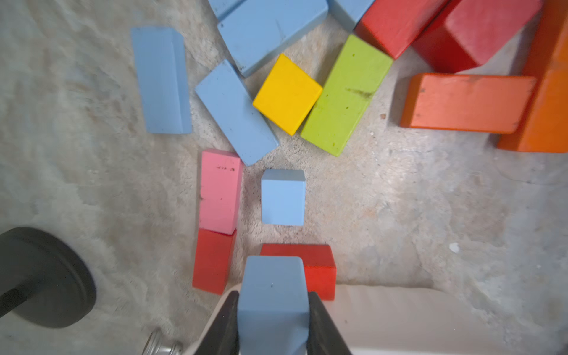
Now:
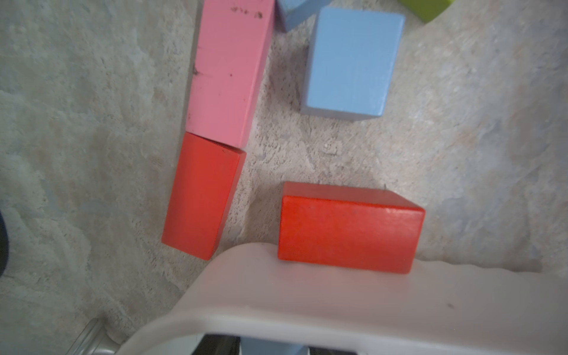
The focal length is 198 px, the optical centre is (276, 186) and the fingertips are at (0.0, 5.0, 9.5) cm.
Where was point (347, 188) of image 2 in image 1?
[300, 245]
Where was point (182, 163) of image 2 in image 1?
[199, 243]
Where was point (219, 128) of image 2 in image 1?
[218, 225]
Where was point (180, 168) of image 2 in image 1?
[198, 246]
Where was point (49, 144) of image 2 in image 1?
[116, 231]
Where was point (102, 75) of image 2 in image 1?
[145, 192]
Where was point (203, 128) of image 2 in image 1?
[209, 226]
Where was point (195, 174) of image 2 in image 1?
[207, 249]
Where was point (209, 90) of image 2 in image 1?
[210, 207]
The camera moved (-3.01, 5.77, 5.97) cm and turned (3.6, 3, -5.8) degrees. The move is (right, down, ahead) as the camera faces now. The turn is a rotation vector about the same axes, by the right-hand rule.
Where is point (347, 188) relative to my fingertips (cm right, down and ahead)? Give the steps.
In image 1: (300, 245)
Lens distortion: small, but non-square pixels can throw off triangulation
Depth by eye ≈ 9.9 cm
Right of the camera = (x - centre x) · depth / focal length = (347 - 276) · 9.9 / 198 = 3.5 cm
Down from the camera = (y - centre y) · depth / focal length = (188 - 186) · 9.9 / 198 = 0.1 cm
Offset = (right, down, depth) - fingertips = (3.5, 0.1, 9.9) - (0.0, 5.0, 9.5) = (3.5, -4.9, 0.4) cm
Would closing now pinch that exact spot? no
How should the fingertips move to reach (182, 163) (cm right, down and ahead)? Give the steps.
In image 1: (199, 243)
Lens distortion: small, but non-square pixels can throw off triangulation
Depth by eye ≈ 9.6 cm
Right of the camera = (x - centre x) · depth / focal length = (182 - 276) · 9.6 / 198 = -4.6 cm
Down from the camera = (y - centre y) · depth / focal length = (163 - 186) · 9.6 / 198 = -1.1 cm
Offset = (right, down, depth) - fingertips = (-4.6, -1.1, 9.6) - (0.0, 5.0, 9.5) = (-4.6, -6.1, 0.1) cm
Would closing now pinch that exact spot? no
